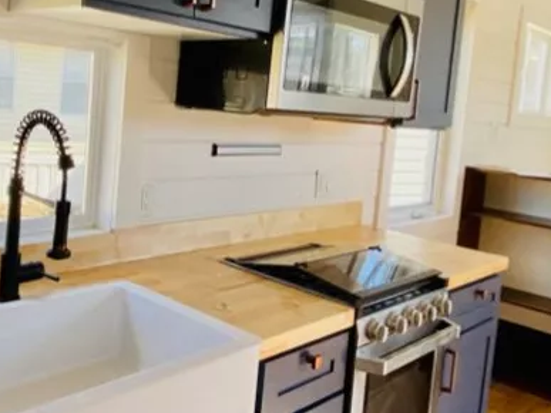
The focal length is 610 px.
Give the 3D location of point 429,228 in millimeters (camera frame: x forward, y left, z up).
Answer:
(3411, -863, -117)

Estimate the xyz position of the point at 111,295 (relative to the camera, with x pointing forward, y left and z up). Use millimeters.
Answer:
(1700, 435, -233)

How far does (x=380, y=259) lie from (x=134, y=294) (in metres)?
0.91

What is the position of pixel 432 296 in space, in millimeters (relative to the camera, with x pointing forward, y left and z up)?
(1995, -510, -288)

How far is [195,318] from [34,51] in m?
0.92

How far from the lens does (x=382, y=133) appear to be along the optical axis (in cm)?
291

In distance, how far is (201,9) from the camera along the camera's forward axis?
60.6 inches

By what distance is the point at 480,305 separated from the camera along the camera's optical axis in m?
2.36

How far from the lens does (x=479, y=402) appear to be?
8.14ft

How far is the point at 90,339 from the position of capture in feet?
5.46

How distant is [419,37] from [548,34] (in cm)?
279

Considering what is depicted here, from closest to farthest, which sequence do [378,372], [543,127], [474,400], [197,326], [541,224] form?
[197,326] < [378,372] < [474,400] < [541,224] < [543,127]

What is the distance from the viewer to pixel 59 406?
1071 millimetres

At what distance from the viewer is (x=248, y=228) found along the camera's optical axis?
7.74 feet

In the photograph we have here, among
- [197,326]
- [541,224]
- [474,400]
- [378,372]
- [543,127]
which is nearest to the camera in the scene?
[197,326]

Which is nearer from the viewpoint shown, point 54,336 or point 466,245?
point 54,336

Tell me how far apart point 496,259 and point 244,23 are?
1446 mm

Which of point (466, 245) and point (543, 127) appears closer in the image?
point (466, 245)

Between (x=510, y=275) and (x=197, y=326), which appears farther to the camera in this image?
(x=510, y=275)

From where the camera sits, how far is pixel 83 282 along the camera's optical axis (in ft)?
5.75

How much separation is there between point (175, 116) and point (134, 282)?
1.89ft

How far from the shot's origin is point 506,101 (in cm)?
393

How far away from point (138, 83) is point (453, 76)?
138 cm
